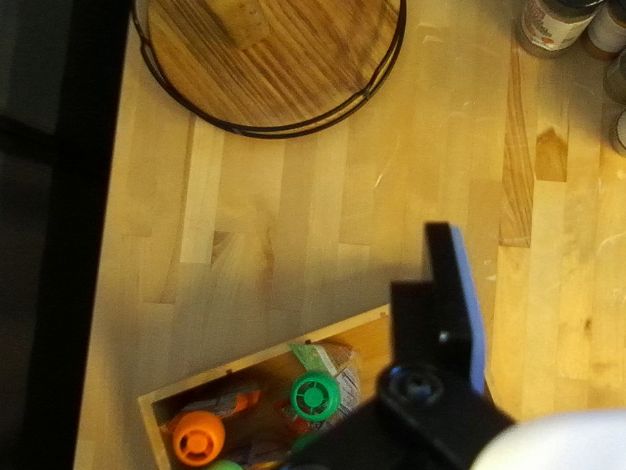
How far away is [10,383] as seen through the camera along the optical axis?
32.68 inches

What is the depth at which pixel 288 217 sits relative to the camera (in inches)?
25.80

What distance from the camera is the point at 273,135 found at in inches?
25.21

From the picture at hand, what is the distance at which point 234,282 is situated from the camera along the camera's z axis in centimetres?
65.7

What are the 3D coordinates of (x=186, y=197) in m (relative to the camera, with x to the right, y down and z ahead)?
(-0.114, -0.035, 0.667)

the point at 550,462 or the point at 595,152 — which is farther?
the point at 595,152

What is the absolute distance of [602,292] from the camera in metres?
0.619

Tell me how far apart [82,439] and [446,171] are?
0.400 metres

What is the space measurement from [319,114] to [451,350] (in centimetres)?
53.8

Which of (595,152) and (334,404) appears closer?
(334,404)

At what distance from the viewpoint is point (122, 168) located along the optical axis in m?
0.676

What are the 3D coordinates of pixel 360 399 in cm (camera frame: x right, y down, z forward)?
(4.1, 13.7, 61.3)

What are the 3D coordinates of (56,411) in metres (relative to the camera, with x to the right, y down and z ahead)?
(-0.305, 0.210, 0.903)

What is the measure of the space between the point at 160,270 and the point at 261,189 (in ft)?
0.381

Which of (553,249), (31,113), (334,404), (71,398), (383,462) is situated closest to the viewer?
(383,462)

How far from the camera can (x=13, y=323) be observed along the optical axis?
0.826 meters

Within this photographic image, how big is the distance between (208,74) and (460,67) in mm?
227

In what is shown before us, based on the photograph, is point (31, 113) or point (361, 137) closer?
point (361, 137)

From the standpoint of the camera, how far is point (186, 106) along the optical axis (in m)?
0.641

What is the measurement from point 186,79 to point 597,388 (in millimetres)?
449

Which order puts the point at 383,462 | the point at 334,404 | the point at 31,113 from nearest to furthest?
the point at 383,462, the point at 334,404, the point at 31,113

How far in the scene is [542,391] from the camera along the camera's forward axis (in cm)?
62.0

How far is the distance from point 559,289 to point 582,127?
0.146m
